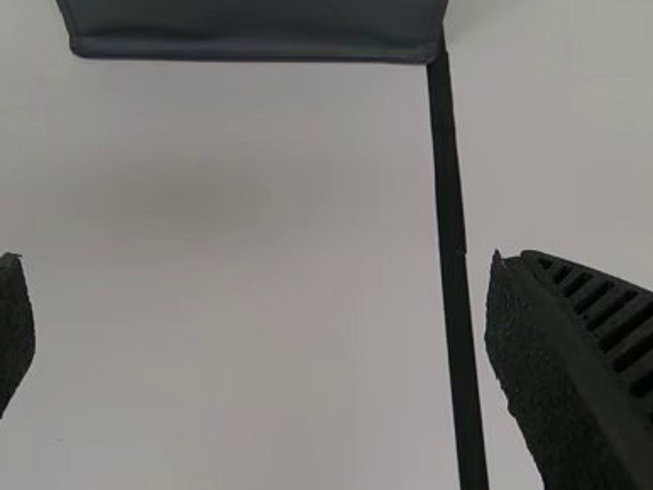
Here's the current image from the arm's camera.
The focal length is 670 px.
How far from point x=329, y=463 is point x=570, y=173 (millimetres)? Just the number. 277
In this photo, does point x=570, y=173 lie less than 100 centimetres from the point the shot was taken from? yes
